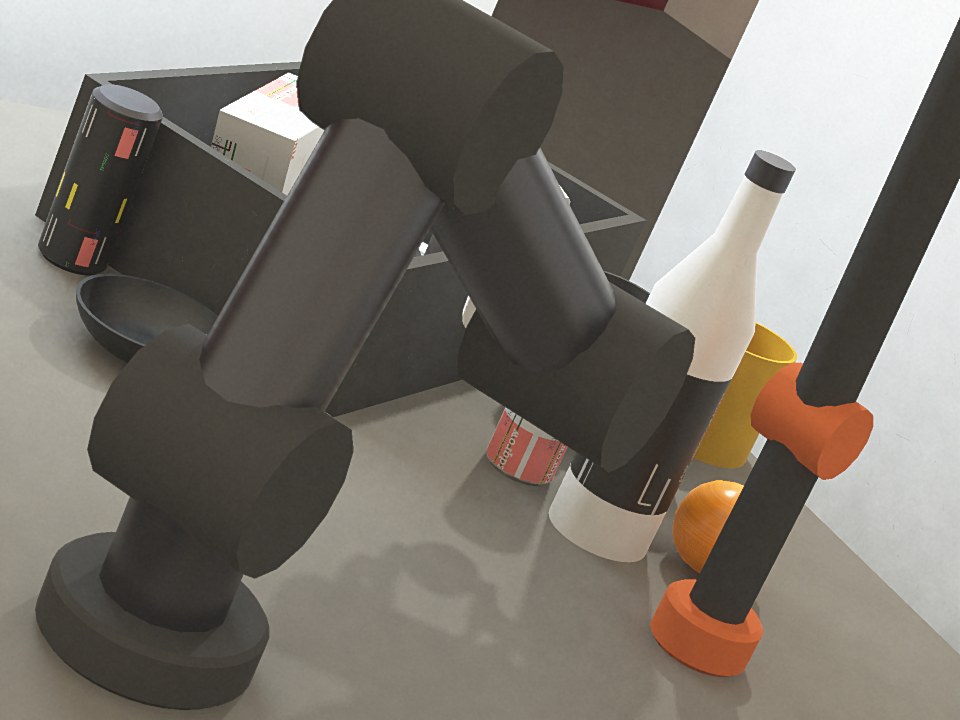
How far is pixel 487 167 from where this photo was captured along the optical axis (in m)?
1.25

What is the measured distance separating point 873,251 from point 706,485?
0.29 metres

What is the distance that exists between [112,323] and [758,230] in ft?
1.50

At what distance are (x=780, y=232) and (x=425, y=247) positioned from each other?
1.494 feet

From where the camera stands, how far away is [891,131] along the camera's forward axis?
2.21m

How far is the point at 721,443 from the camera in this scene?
189.3 cm

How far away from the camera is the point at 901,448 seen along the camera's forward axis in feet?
7.08

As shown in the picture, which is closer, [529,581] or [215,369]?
[215,369]

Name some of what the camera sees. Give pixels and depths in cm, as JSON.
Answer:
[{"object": "can", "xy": [100, 179], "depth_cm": 170.8}]

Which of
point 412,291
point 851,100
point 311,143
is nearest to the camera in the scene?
point 412,291

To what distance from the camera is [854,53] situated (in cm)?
225.6

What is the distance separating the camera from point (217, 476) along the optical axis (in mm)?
1230

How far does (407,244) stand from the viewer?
125.3 centimetres

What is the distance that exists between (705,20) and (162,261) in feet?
16.35

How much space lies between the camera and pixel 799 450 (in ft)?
4.96

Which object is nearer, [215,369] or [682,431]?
[215,369]

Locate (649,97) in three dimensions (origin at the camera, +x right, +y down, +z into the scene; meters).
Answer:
(0.412, -0.638, 5.776)

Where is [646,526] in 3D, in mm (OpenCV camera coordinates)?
(117, 117, 1666)
